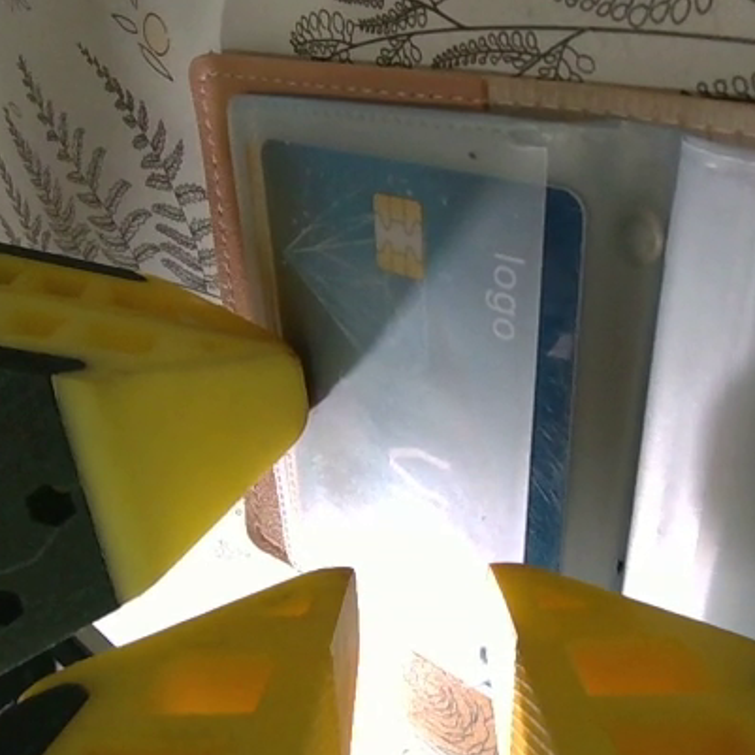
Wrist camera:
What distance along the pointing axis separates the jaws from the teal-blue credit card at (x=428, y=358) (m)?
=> around 0.022m
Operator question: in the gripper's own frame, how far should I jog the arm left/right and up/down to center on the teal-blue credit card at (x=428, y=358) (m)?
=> 0.001m right, 0.023m up
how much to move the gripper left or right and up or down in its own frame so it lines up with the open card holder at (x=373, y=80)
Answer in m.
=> 0.007m left, 0.059m up
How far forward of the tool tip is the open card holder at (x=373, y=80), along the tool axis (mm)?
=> around 38mm
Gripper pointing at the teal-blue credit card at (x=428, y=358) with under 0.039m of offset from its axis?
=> yes
